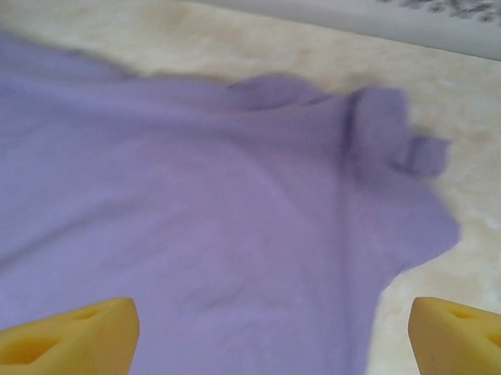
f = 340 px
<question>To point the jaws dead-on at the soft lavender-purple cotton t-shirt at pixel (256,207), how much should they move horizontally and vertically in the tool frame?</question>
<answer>left by 0.6 inches, down by 3.3 inches</answer>
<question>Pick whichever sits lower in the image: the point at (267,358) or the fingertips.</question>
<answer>the point at (267,358)</answer>
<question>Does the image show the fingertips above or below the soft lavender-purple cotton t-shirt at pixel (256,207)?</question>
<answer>below</answer>
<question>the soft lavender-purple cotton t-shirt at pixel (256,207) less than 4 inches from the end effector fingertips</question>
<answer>no</answer>
